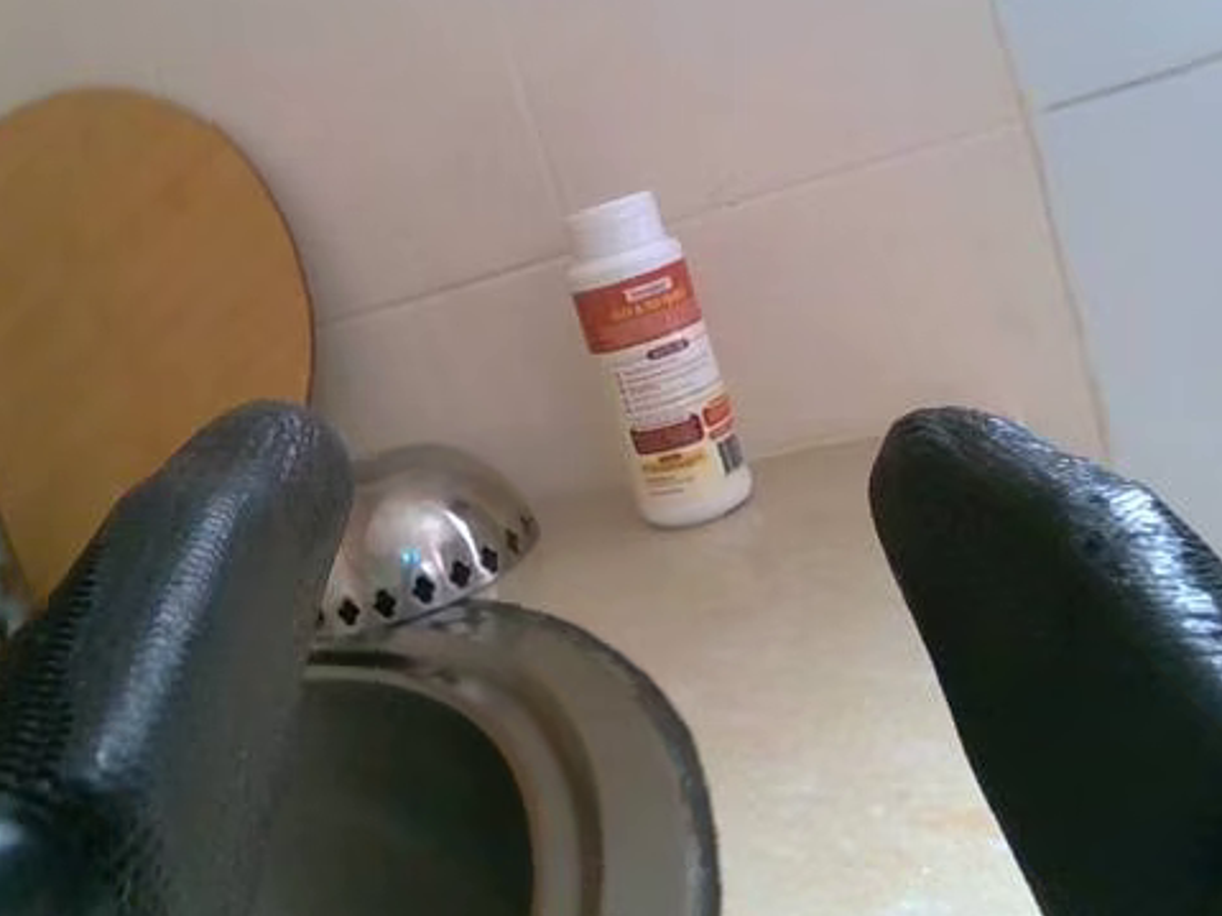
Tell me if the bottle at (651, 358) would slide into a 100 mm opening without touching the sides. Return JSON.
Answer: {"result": true}
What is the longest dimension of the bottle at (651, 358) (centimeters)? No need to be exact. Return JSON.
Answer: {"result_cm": 14}
